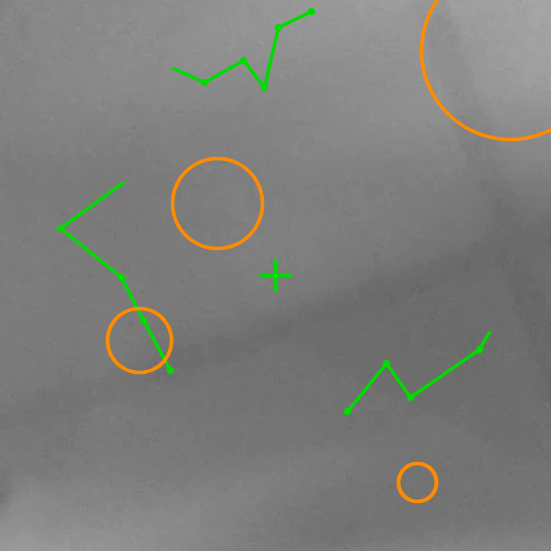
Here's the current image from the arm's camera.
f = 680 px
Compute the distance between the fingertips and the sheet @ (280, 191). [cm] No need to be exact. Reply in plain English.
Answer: Looks like 4 cm.
